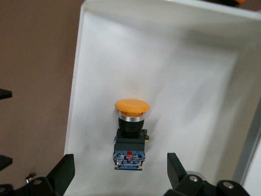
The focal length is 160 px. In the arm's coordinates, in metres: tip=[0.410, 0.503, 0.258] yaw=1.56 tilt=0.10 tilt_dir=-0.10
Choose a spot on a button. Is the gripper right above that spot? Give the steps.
Button: pixel (131, 122)
Where the gripper would land: (122, 145)
Error right in the picture: about 0.012 m
Error up in the picture: about 0.026 m
Picture right, in the arm's axes = (cos(yaw), sin(yaw)) = (cos(1.56), sin(1.56)) = (0.011, 1.000)
Picture up, in the arm's axes = (-sin(yaw), cos(yaw)) = (-1.000, 0.011)
Move = error right * picture right + error up * picture up = 0.012 * (0.011, 1.000) + 0.026 * (-1.000, 0.011) = (-0.026, 0.012) m
Target = tip + move = (0.410, 0.503) + (-0.026, 0.012) = (0.384, 0.515) m
Distance to move = sqrt((-0.026)^2 + 0.012^2) = 0.029 m
Lined up (within 0.02 m)? 0.029 >= 0.02, so no
